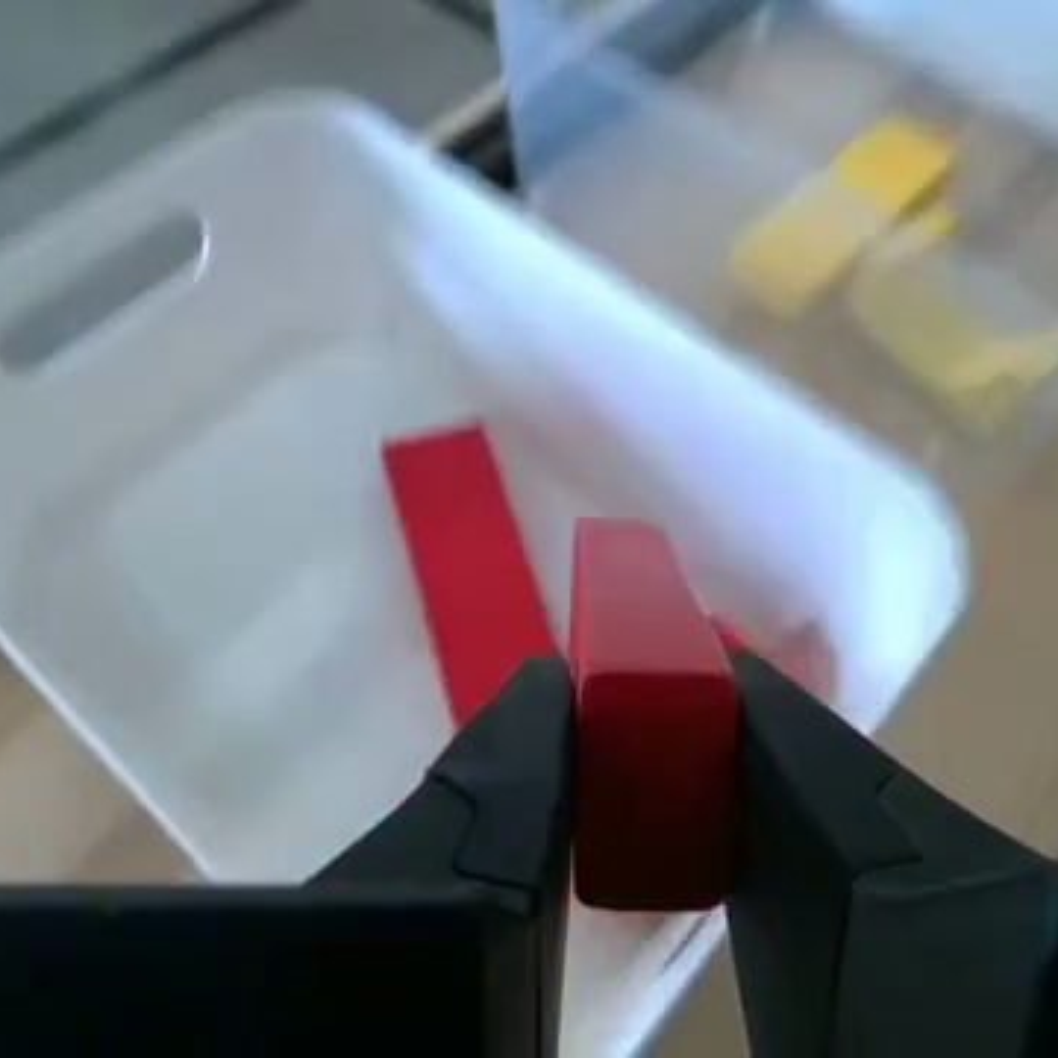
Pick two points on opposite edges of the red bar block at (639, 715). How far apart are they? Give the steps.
Real size ≈ 1.4 cm
Opposite edges: (577, 715), (736, 715)
Size in pixels = 736 - 577 = 159 px
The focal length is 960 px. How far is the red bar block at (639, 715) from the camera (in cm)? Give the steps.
Depth = focal length × real size / size in pixels = 960 × 1.4 / 159 = 8.5 cm
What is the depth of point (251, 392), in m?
0.279
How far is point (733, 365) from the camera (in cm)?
19.1
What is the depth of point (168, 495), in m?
0.263
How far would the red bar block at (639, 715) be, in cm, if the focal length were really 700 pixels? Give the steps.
Depth = focal length × real size / size in pixels = 700 × 1.4 / 159 = 6.2 cm
